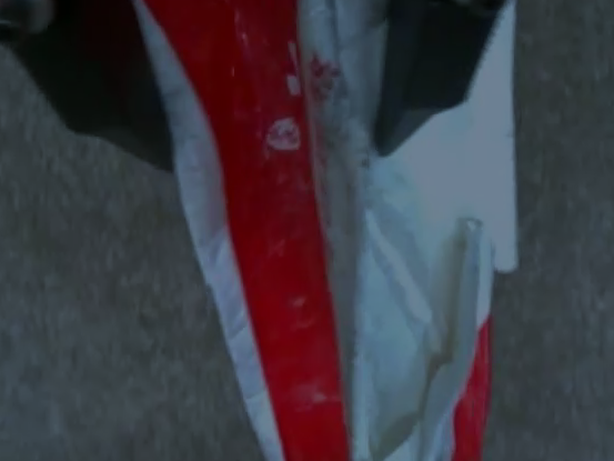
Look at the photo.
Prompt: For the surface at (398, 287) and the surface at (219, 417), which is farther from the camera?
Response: the surface at (219, 417)

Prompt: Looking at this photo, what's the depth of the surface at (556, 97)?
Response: 134 mm

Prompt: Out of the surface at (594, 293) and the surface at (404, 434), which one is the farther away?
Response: the surface at (594, 293)

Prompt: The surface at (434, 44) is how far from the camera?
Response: 91 mm

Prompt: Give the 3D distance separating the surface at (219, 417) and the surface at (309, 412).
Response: 34 mm

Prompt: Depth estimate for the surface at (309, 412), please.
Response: 166 mm

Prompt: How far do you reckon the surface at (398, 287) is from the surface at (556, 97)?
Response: 54 mm

